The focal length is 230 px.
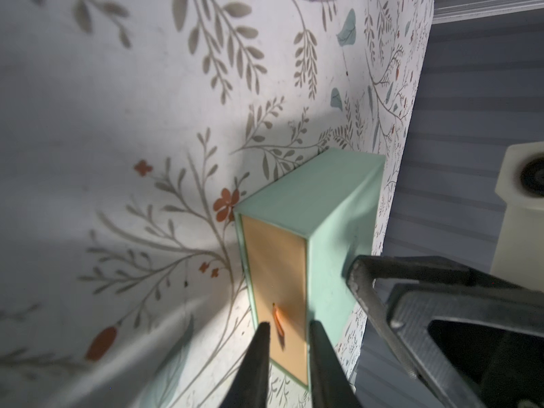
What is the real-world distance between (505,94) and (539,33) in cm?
9.4

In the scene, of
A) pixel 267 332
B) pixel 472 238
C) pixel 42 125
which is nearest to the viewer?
pixel 42 125

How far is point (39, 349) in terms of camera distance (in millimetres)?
52

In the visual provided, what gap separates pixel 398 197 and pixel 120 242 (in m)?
0.550

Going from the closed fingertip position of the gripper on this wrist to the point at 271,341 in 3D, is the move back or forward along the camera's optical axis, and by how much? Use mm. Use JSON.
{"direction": "forward", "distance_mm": 20}

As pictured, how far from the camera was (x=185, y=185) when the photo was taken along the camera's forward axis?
0.072 meters

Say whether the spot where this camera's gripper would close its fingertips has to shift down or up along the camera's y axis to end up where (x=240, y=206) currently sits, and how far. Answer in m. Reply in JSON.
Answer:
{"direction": "up", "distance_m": 0.050}

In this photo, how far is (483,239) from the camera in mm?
416

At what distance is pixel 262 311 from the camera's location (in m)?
0.110

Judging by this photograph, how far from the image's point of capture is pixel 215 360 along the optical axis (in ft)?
0.335

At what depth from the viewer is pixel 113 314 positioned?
0.063m

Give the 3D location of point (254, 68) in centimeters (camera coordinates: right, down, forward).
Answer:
(-0.6, -4.6, 8.4)

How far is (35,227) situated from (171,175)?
29 mm

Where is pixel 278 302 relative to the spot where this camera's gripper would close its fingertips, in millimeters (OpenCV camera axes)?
(-4, -11, 3)

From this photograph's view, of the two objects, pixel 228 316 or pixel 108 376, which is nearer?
pixel 108 376

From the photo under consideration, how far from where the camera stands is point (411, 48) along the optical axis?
30.7cm

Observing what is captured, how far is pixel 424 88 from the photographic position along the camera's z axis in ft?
1.501

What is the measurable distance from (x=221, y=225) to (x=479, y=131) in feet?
1.783

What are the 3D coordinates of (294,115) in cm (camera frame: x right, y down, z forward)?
(1.2, -4.0, 11.1)

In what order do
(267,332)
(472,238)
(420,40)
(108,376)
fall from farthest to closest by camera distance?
(472,238)
(420,40)
(267,332)
(108,376)

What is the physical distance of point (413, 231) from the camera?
1.606 feet

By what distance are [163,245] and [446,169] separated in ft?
1.793

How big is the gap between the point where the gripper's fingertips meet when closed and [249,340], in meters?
0.037

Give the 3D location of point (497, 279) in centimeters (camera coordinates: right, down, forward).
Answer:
(11.6, 3.6, 10.9)

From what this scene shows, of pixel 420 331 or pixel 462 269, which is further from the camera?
pixel 462 269

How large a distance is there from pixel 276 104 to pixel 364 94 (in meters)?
0.126

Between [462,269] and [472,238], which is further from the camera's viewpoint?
[472,238]
